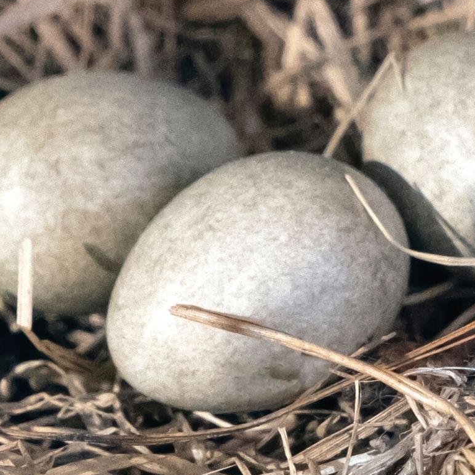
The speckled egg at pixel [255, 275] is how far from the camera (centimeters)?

18.6 centimeters

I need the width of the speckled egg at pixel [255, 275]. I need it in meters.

0.039 meters

